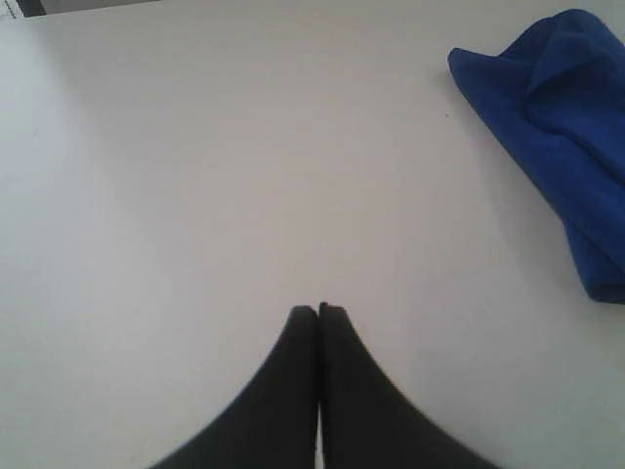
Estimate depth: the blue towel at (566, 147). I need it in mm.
Roughly 330mm

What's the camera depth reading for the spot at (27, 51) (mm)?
Roughly 585mm

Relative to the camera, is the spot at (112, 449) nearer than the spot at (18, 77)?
Yep

